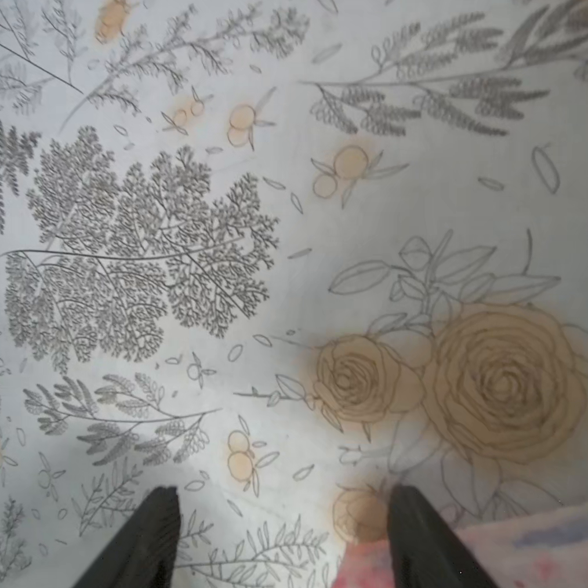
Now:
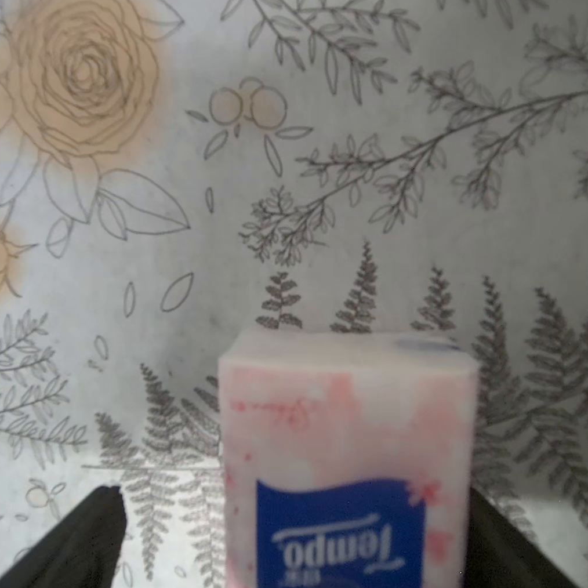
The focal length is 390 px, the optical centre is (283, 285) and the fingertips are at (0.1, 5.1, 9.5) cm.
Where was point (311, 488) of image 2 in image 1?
out of view
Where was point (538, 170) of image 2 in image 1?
out of view
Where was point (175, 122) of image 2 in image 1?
out of view
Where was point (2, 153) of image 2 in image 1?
[405, 430]
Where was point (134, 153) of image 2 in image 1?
[544, 471]
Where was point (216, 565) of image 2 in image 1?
out of view
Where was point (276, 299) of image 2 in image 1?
out of view
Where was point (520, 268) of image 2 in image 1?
out of view
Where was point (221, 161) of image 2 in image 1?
out of view
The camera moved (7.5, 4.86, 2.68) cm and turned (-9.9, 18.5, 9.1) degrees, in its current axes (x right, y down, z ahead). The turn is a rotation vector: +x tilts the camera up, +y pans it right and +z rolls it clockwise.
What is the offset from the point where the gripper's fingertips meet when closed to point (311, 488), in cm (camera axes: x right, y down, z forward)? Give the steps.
Same point in image 1: out of view, so can't triangulate
Estimated depth ≈ 7.2 cm
Right of the camera ≈ 0.5 cm
Down from the camera ≈ 3.5 cm
Offset = (right, down, depth) - fingertips = (0.5, 3.5, 7.2) - (0.1, 5.1, 9.5) = (0.4, -1.6, -2.3) cm
Between the fingers? no
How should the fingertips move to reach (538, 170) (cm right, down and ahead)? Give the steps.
Same point in image 1: out of view, so can't triangulate
Estimated depth ≈ 9.2 cm
Right of the camera ≈ 6.0 cm
Down from the camera ≈ -2.5 cm
Offset = (right, down, depth) - fingertips = (6.0, -2.5, 9.2) - (0.1, 5.1, 9.5) = (5.9, -7.6, -0.3) cm
Between the fingers? no
